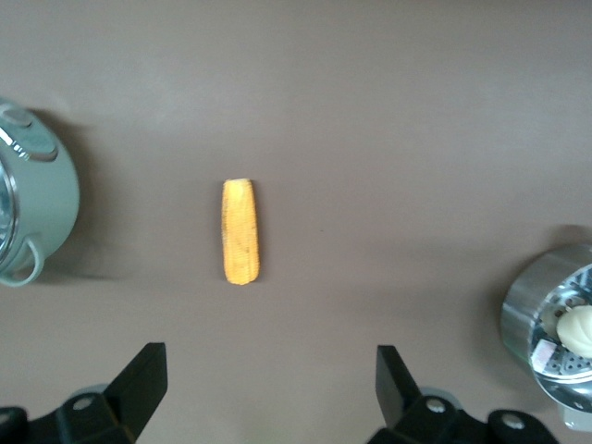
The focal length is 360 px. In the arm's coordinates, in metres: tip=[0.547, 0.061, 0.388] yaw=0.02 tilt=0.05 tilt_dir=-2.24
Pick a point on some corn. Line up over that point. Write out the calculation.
Corn: at (240, 230)
Going straight down, the gripper lands at: (297, 222)
Error right in the image: about -0.080 m
Error up in the image: about -0.005 m
Image right, in the arm's axes = (cos(yaw), sin(yaw)) = (cos(0.02), sin(0.02)) = (1.000, 0.020)
Image up, in the arm's axes = (-sin(yaw), cos(yaw)) = (-0.020, 1.000)
Move = error right * image right + error up * image up = -0.080 * (1.000, 0.020) + (-0.005) * (-0.020, 1.000) = (-0.080, -0.007) m
Target = tip + move = (0.547, 0.061) + (-0.080, -0.007) = (0.467, 0.054) m
Distance to move = sqrt((-0.080)^2 + (-0.007)^2) = 0.080 m
Lined up already (within 0.02 m)? 0.080 >= 0.02, so no
